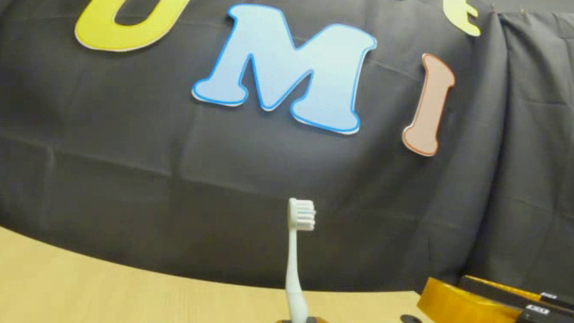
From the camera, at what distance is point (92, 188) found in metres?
0.521

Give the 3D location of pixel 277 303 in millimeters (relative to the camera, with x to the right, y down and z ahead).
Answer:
(-22, 321, 482)

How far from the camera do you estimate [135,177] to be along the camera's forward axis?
1.814 ft

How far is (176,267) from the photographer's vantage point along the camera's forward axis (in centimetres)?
57.7

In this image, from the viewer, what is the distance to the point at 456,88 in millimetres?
770

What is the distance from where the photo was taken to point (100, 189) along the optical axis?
52.8 centimetres

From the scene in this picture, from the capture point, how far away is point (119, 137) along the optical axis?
54.3cm

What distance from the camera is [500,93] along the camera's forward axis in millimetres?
795

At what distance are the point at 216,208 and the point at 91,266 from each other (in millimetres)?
320

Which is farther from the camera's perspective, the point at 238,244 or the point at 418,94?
the point at 418,94

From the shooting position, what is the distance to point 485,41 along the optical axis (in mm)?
808

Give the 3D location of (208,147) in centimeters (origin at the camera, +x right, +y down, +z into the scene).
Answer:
(-17.5, -3.9, 59.7)

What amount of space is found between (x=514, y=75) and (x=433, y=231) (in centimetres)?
83.4

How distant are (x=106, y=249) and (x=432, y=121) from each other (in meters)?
0.974

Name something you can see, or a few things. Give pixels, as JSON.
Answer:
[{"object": "toothbrush", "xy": [293, 271]}]

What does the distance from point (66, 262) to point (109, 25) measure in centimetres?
65.4

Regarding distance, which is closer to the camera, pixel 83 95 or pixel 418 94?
pixel 83 95
